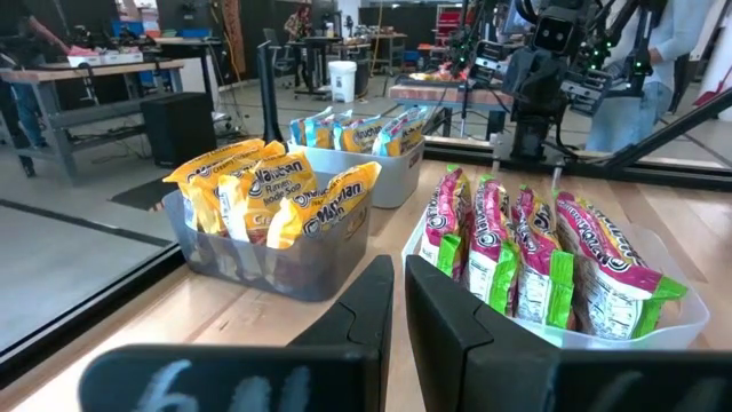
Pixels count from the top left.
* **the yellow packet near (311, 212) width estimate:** 3.4 centimeters
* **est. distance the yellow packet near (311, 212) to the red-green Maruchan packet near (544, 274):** 18.6 centimeters
